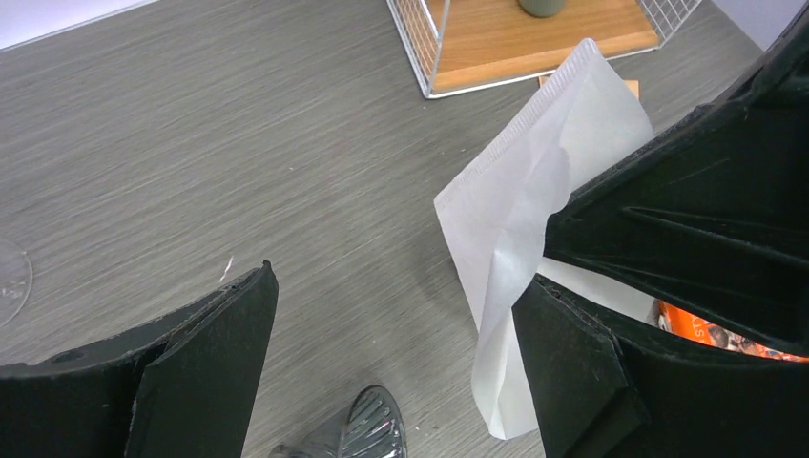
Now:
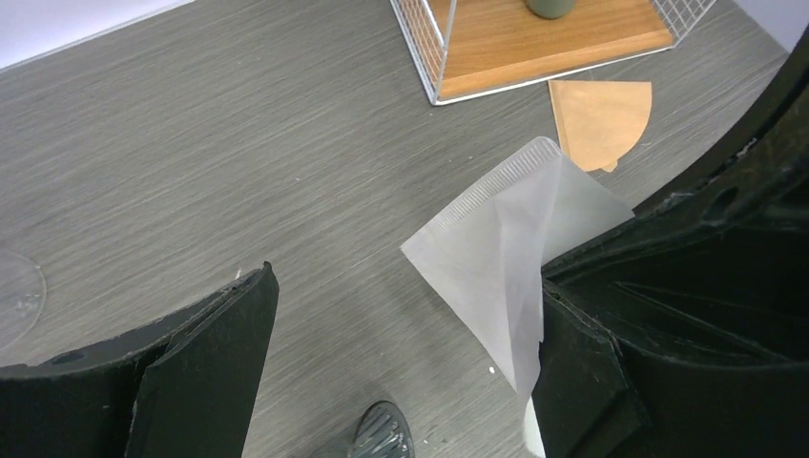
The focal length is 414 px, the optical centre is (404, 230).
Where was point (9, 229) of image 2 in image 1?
out of view
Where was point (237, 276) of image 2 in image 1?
[229, 265]
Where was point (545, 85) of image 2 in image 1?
[535, 81]
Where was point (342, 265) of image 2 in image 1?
[335, 254]
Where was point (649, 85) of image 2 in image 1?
[636, 83]
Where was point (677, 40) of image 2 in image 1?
[663, 41]
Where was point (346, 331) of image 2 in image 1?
[339, 319]
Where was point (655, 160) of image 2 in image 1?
hidden
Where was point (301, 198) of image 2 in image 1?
[295, 188]
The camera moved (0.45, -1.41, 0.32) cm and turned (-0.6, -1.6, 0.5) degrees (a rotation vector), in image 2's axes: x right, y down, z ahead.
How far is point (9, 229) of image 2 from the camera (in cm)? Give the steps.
In image 1: out of view, so can't triangulate
Depth ≈ 37.6 cm
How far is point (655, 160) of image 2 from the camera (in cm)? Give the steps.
In image 1: hidden, so can't triangulate
Depth ≈ 43.2 cm
